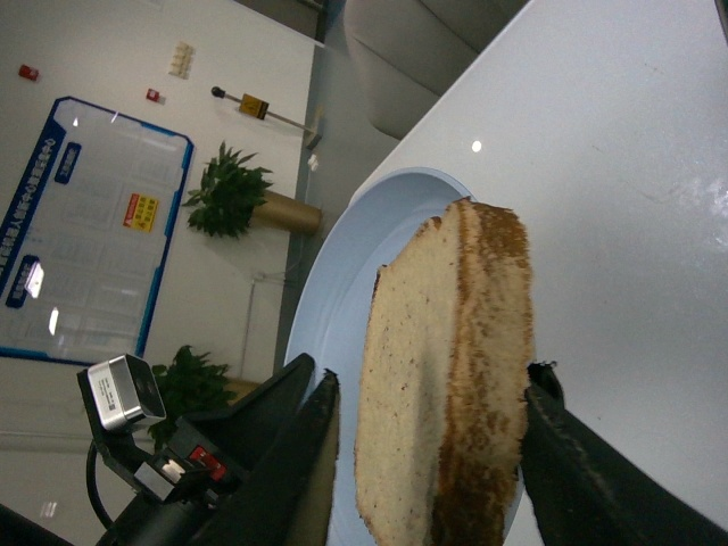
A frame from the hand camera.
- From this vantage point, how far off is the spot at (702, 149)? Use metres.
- Approximately 0.390 metres.
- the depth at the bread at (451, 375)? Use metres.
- 0.089 metres from the camera.
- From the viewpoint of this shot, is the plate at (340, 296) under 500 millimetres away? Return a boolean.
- true
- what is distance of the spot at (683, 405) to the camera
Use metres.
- Approximately 0.359 metres.
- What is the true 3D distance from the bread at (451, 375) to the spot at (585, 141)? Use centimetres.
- approx 50.4 centimetres
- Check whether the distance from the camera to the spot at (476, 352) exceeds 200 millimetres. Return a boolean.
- false
